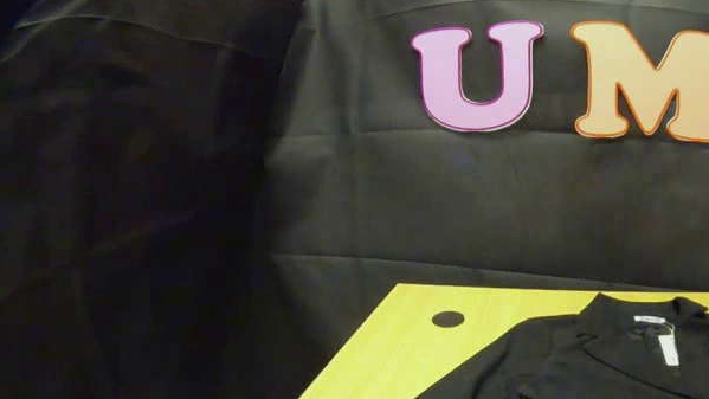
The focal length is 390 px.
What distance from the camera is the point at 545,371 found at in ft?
1.17

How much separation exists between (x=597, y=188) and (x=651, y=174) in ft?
0.40

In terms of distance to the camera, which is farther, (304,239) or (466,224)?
(304,239)

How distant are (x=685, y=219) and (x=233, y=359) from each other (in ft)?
3.36

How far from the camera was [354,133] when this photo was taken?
36.30 inches

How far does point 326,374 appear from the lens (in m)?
0.44

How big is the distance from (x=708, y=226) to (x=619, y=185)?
8.95 inches

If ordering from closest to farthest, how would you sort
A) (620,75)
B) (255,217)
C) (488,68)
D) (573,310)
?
(573,310), (620,75), (488,68), (255,217)

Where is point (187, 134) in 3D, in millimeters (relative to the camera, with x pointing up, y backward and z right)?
(148, -657, -327)

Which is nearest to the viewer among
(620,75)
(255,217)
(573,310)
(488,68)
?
(573,310)

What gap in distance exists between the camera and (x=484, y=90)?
2.482 ft

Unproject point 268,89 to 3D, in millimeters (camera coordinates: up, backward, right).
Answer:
(305, -880, -230)

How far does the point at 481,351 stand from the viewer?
424 mm

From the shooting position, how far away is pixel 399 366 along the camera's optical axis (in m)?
0.43

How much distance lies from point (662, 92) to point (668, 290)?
0.49m

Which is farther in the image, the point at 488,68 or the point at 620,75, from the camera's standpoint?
the point at 488,68

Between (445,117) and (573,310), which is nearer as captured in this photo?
(573,310)

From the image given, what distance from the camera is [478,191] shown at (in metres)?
0.78

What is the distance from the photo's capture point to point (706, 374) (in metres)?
0.25

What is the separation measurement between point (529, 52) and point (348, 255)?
0.68 metres

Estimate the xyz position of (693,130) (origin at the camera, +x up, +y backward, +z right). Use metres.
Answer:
(0.198, -0.507, 0.632)

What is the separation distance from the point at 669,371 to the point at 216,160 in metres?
0.87

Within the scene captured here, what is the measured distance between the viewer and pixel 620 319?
428 millimetres
